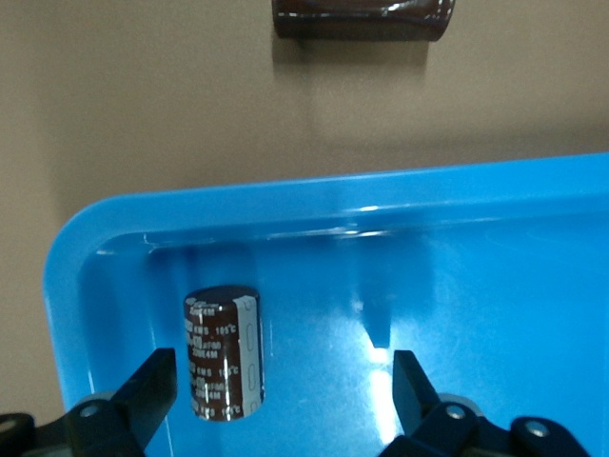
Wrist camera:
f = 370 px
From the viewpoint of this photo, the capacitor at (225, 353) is 134mm away.
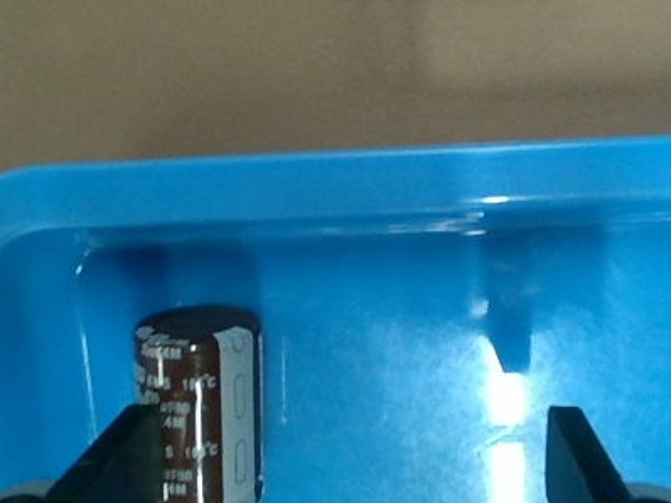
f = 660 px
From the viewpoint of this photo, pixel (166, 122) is 169mm away.
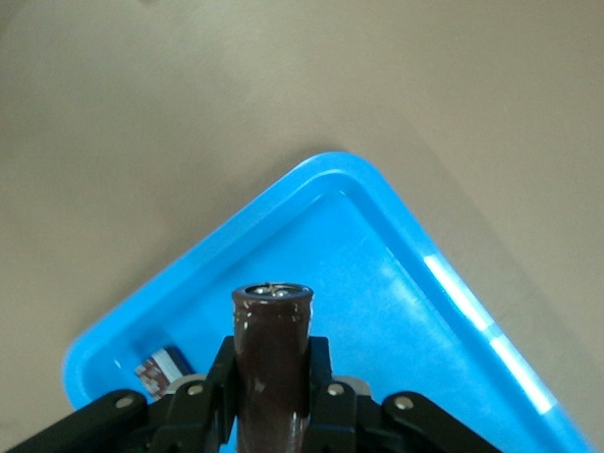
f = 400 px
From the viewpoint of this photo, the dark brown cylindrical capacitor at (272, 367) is 131mm away.
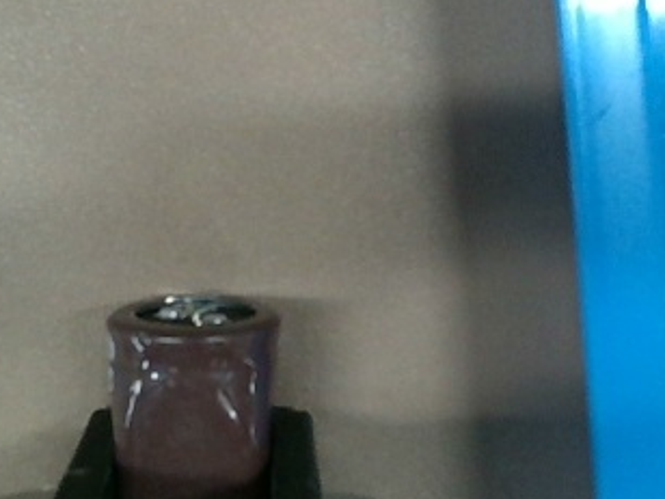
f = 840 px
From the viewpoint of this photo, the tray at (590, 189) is 130mm away.
